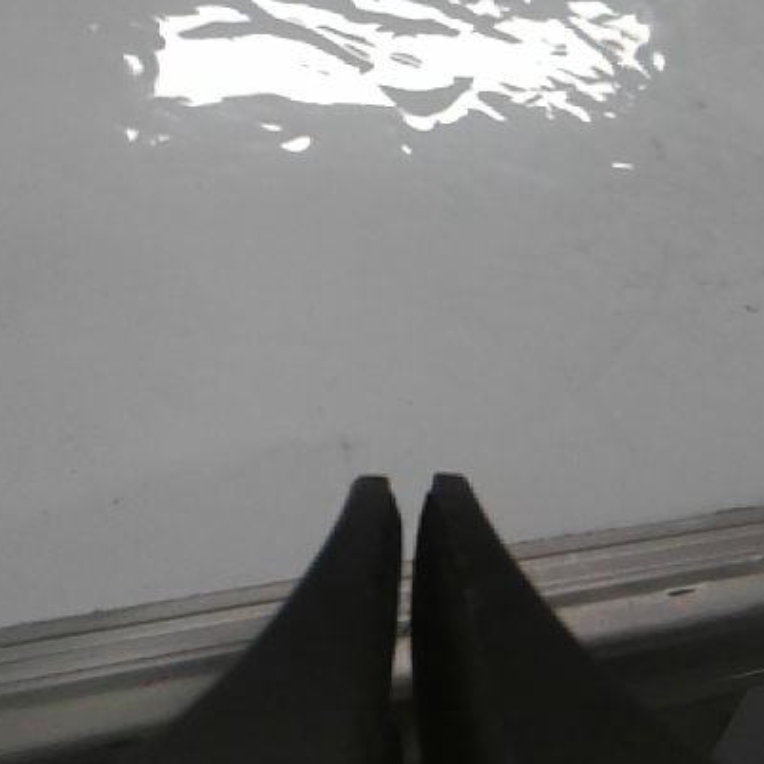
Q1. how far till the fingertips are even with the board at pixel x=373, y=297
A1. Approx. 0.077 m.

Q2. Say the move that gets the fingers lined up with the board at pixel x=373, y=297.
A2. Left: 0.007 m, up: 0.002 m.

